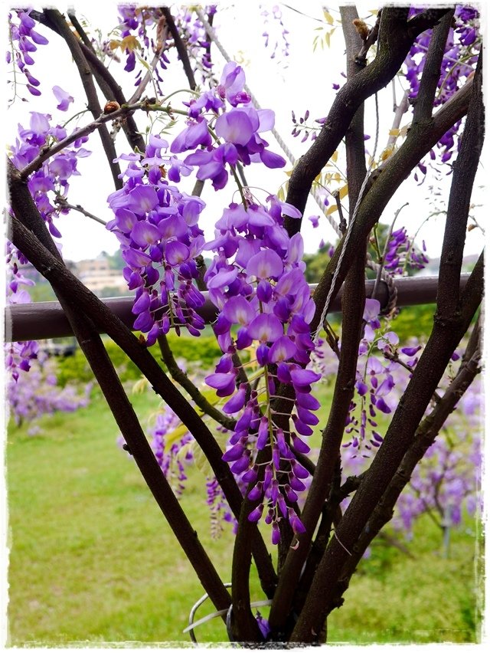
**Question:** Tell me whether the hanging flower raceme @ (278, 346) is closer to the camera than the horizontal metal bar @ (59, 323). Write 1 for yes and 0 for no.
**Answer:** 1

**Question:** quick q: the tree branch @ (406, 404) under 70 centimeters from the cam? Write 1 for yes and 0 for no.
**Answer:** 0

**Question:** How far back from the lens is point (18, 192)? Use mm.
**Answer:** The depth is 917 millimeters.

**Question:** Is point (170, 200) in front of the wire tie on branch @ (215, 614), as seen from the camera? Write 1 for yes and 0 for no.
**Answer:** 1

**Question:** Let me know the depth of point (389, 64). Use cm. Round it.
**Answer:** It's about 82 centimeters away.

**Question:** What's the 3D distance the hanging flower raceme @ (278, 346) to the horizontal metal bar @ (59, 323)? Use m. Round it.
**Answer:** I get 0.32 meters.

